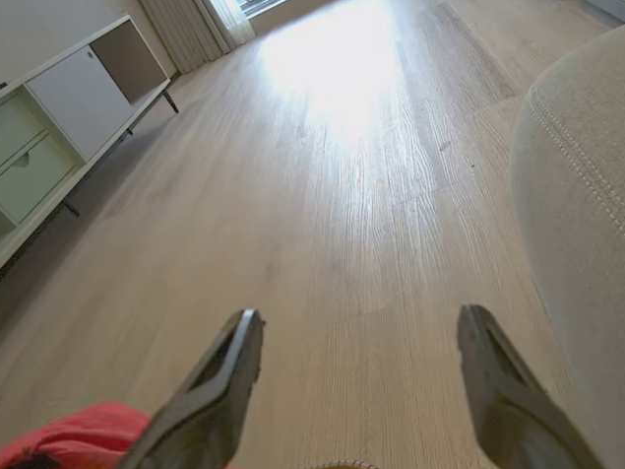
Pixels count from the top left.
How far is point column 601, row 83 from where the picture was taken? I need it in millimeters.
roughly 340 mm
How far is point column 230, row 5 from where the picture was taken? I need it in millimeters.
roughly 3258 mm
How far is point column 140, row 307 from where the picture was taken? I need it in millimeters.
roughly 1165 mm
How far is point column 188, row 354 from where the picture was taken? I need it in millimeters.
roughly 937 mm
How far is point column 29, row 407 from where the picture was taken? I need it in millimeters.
roughly 1063 mm
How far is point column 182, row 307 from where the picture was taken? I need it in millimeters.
roughly 1078 mm
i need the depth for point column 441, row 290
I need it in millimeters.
roughly 752 mm
